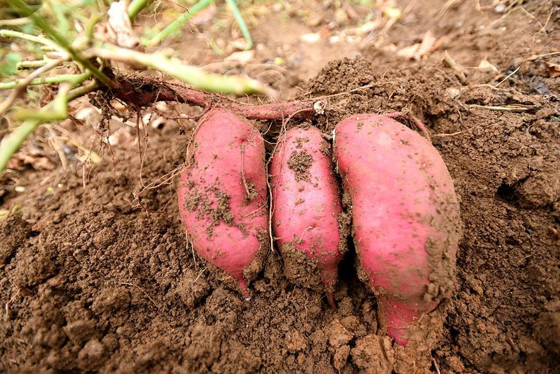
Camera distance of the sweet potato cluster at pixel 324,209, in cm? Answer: About 31 cm from the camera.
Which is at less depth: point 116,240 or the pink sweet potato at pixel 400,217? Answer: Closer: the pink sweet potato at pixel 400,217
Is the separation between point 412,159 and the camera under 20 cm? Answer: no
